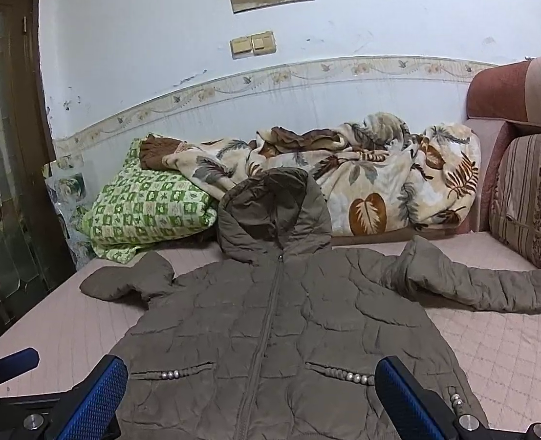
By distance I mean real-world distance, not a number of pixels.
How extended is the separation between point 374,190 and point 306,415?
67.2cm

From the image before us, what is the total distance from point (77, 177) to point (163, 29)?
763mm

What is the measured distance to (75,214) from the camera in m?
1.141

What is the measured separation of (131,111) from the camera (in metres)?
1.188

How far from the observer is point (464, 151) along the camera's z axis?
0.790 m

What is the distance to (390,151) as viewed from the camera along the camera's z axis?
93.3 centimetres

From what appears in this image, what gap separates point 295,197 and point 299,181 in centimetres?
4.8

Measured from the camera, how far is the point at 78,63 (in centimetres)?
114.6

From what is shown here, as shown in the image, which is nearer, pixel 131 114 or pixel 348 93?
pixel 348 93

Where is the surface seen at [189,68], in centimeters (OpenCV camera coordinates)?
(-31.7, -64.4, 110.7)

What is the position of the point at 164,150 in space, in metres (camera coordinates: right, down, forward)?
(-0.385, -0.268, 1.053)

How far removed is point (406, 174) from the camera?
2.662 feet

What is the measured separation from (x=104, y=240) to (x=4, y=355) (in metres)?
0.543

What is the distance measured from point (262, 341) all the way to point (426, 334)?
24.7cm

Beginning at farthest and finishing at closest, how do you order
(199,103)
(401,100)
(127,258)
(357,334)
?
(199,103) → (401,100) → (127,258) → (357,334)

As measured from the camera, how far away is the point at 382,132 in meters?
0.943

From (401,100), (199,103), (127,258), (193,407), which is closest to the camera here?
(193,407)

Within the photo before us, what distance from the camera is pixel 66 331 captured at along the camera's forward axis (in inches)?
21.33

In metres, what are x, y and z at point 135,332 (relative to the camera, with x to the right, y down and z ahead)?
(-0.239, 0.193, 0.466)

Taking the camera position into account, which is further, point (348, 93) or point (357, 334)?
point (348, 93)

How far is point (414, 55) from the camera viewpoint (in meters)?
0.959

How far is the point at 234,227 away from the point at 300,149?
37.3 centimetres
